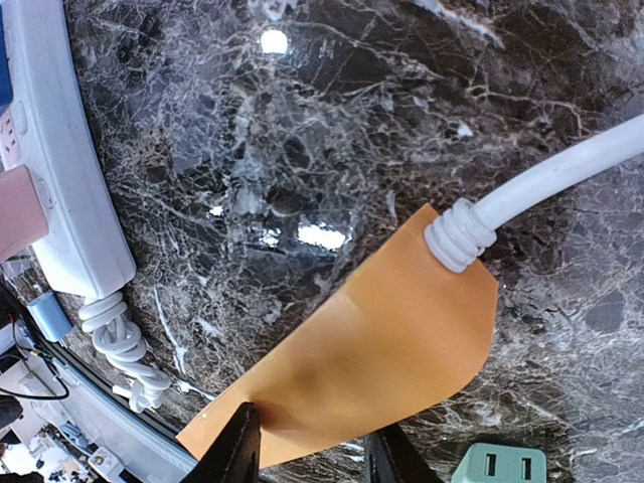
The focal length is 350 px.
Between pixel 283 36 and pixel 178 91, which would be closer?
pixel 283 36

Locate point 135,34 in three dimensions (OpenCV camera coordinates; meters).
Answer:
(-0.073, -0.085, 0.111)

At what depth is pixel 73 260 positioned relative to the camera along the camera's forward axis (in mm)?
146

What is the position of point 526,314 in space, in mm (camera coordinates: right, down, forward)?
(71, 24, 98)

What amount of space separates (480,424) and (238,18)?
7.28 inches

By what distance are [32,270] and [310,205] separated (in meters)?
0.340

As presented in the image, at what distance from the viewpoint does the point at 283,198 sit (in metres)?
0.118

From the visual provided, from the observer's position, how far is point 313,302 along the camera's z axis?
5.22 inches

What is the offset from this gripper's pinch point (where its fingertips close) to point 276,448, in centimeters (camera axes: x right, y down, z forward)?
(-1.2, 1.4, 0.3)

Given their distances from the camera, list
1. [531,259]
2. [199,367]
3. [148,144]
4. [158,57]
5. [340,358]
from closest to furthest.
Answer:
1. [340,358]
2. [531,259]
3. [158,57]
4. [148,144]
5. [199,367]

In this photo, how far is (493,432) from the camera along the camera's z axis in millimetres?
125

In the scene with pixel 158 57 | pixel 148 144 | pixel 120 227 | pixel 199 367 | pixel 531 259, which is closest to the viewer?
pixel 531 259

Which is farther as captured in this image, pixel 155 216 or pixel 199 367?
pixel 199 367

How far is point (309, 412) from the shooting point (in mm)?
80

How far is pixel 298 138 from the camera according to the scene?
10.5cm

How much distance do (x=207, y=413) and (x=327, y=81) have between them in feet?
0.388

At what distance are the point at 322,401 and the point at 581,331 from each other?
9.2 centimetres

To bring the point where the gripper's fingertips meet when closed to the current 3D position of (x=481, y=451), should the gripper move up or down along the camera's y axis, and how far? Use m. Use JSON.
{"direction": "down", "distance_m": 0.044}

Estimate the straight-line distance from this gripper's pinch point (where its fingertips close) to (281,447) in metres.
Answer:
0.016

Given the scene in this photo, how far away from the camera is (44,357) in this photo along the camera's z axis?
41.6 centimetres

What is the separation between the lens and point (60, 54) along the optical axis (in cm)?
12.1

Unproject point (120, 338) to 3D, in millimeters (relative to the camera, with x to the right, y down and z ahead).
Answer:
(-121, 60, 188)

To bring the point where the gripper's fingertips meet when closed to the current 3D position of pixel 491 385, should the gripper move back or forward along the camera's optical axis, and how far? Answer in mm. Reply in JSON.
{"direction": "forward", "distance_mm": 22}

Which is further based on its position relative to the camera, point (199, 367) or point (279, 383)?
point (199, 367)

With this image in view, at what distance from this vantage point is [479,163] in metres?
0.086
